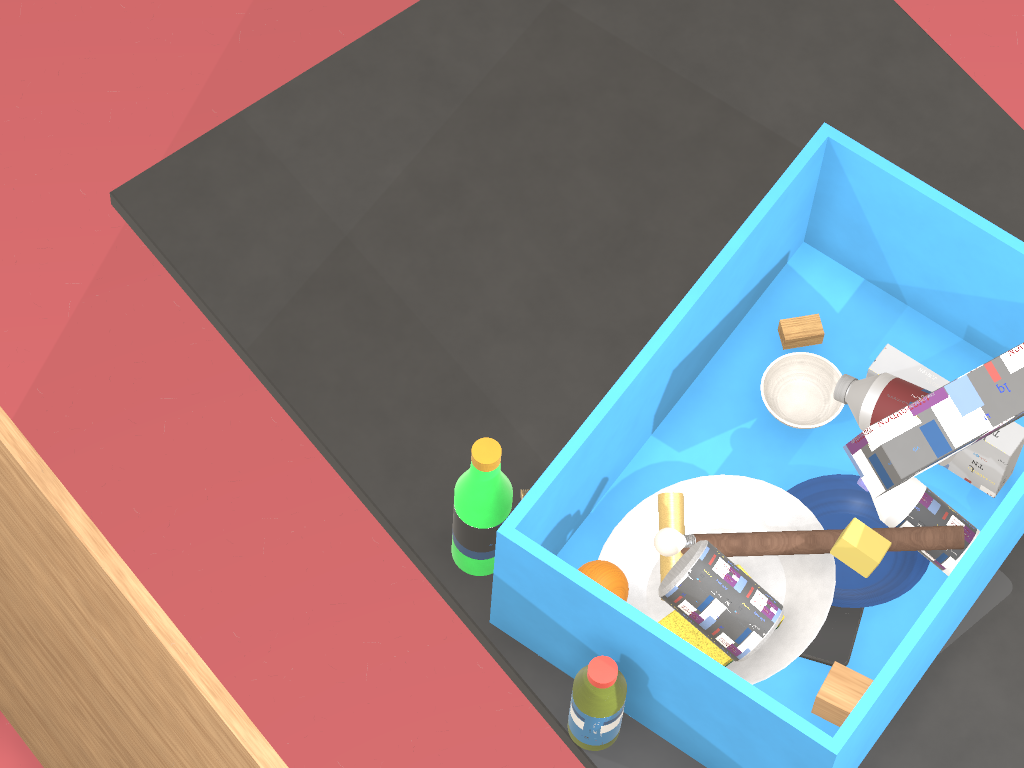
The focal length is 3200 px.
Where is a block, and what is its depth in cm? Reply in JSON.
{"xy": [801, 331], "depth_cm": 350.4}
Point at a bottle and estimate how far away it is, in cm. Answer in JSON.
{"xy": [597, 704], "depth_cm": 319.0}
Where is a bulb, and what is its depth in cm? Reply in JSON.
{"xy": [672, 541], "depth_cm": 326.2}
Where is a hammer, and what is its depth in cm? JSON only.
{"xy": [797, 538], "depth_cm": 329.3}
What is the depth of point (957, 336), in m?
3.533
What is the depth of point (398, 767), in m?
3.946
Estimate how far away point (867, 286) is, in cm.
355.9
